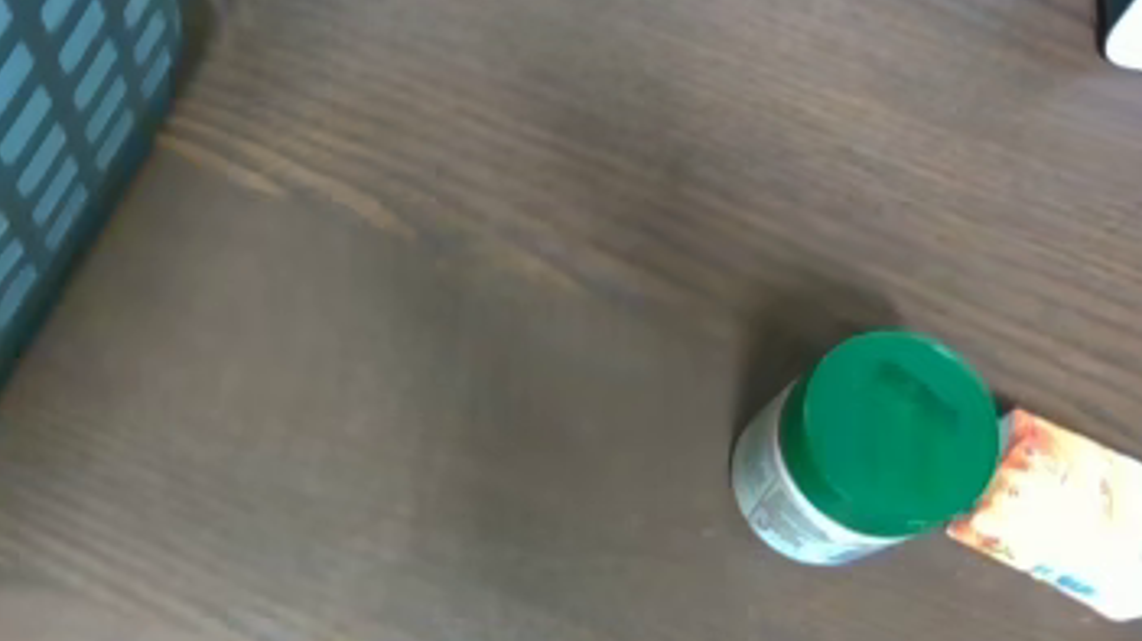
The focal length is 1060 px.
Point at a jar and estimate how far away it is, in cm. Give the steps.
Position in the image: (867, 453)
Edge pixels: (821, 362), (909, 539)
Span in pixels = √((909 - 821)² + (539 - 362)²) = 198 px
Real span ≈ 6.3 cm
Distance from the camera = focal length · real span / span in pixels = 1060 · 6.3 / 198 = 33.7 cm
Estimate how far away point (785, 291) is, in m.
0.45
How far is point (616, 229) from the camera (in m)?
0.45
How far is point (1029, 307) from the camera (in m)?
0.45
